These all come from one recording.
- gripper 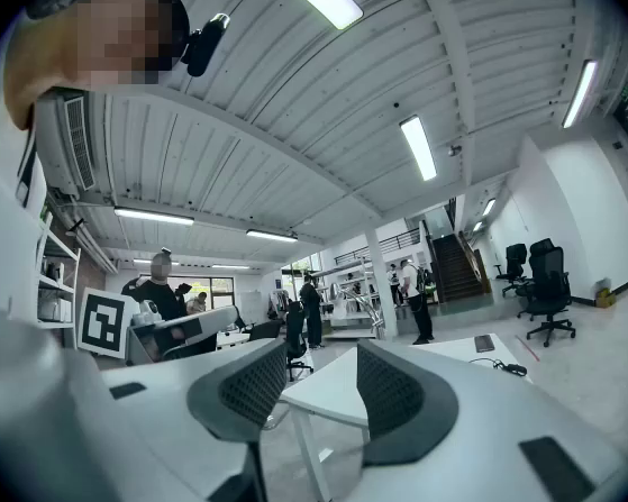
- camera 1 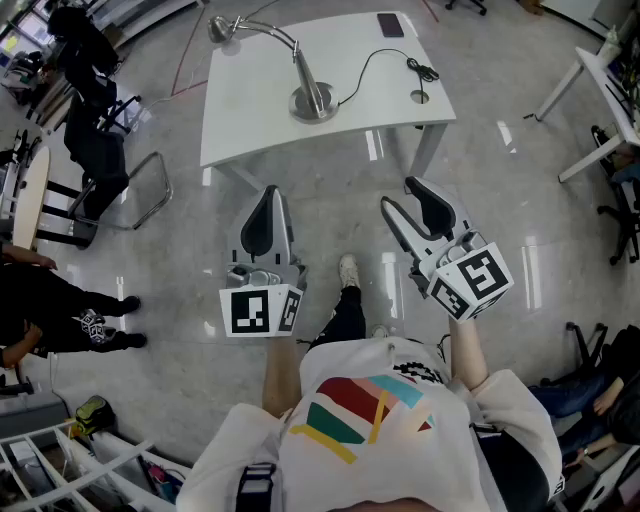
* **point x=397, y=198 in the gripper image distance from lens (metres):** 3.37
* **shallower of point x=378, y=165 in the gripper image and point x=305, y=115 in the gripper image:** point x=305, y=115 in the gripper image
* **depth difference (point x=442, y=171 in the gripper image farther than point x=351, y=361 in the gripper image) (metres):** 1.70
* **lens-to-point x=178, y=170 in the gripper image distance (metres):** 1.86
